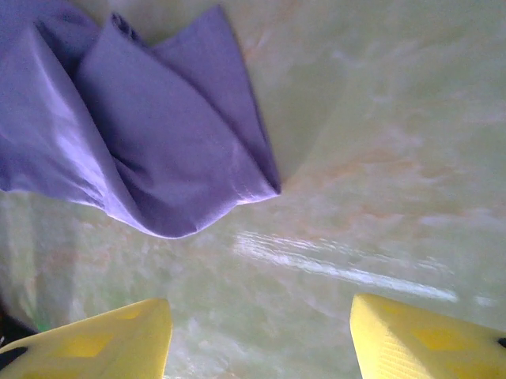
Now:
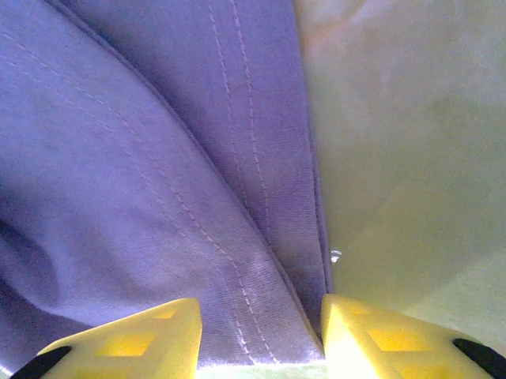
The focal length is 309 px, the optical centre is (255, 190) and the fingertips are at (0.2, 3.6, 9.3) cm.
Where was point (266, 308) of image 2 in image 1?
[243, 170]
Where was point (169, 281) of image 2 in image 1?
[202, 169]
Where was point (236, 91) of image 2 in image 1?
[220, 79]
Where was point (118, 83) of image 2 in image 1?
[177, 85]
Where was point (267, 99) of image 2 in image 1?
[232, 79]
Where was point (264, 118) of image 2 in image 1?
[232, 87]
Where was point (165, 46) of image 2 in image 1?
[194, 67]
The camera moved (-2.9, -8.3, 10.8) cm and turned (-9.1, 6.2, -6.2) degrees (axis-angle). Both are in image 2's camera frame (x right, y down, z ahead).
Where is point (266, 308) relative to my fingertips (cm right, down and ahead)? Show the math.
Match in image 1: (243, 170)
Lens distortion: small
With the camera's turn undone = (243, 170) rotated by (9.1, -6.2, 6.2) degrees = (214, 116)
Disparity in y = 116 - 308 = -192 px
Pixels from centre = 116 - 190 = -74 px
Depth = (focal length * move down - pixels from centre * move ahead) / disparity = (309 * (-8.3) - (-74) * 10.8) / (-192) = (-2564.7 - (-799.2)) / (-192) = -1765.5 / (-192) = 9.2 cm
Right of the camera = (x - centre x) * depth / focal length = (266 - 255) * 9.2 / 309 = 0.3 cm
Down from the camera = (y - centre y) * depth / focal length = (308 - 190) * 9.2 / 309 = 3.5 cm
Offset = (right, down, depth) - fingertips = (0.3, 3.5, 9.2) - (0.2, 3.6, 9.3) = (0.1, -0.1, -0.1) cm
Would closing now pinch that exact spot? yes
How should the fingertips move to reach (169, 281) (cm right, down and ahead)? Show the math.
Match in image 1: (202, 169)
Lens distortion: small
With the camera's turn undone = (202, 169) rotated by (9.1, -6.2, 6.2) degrees = (170, 110)
Disparity in y = 110 - 281 = -171 px
Pixels from centre = 110 - 190 = -80 px
Depth = (focal length * move down - pixels from centre * move ahead) / disparity = (309 * (-8.3) - (-80) * 10.8) / (-171) = (-2564.7 - (-864)) / (-171) = -1700.7 / (-171) = 9.9 cm
Right of the camera = (x - centre x) * depth / focal length = (169 - 255) * 9.9 / 309 = -2.8 cm
Down from the camera = (y - centre y) * depth / focal length = (281 - 190) * 9.9 / 309 = 2.9 cm
Offset = (right, down, depth) - fingertips = (-2.8, 2.9, 9.9) - (0.2, 3.6, 9.3) = (-3.0, -0.7, 0.6) cm
Would closing now pinch that exact spot? maybe
